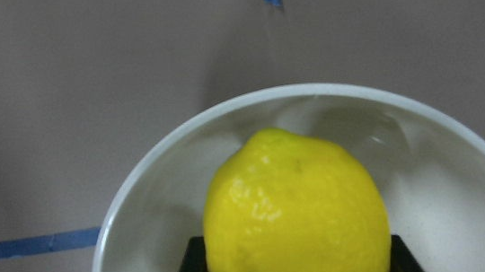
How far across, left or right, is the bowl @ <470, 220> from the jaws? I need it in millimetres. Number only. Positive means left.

-73

